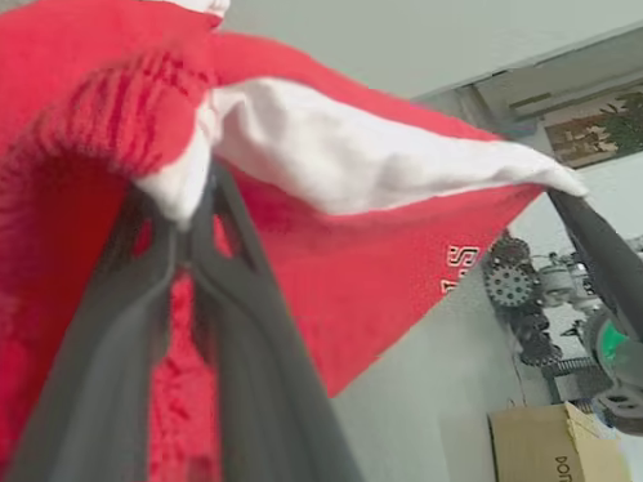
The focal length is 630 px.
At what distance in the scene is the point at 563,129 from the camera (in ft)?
15.064

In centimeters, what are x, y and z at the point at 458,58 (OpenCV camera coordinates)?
(24.6, -33.4, 120.0)

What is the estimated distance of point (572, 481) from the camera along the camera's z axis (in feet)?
7.593

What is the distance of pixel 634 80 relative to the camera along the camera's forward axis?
4.479 m

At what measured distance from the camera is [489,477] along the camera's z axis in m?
2.413

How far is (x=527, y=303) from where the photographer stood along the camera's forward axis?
3.417 meters

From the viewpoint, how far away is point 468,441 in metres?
2.314

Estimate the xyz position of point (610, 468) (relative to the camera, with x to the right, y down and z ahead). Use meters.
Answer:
(0.937, 0.744, 2.508)

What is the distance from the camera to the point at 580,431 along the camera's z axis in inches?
95.85

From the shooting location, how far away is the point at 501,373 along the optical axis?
3106 millimetres

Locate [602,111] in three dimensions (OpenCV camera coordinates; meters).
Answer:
(1.785, -0.862, 4.520)

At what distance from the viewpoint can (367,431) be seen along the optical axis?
18.41 inches
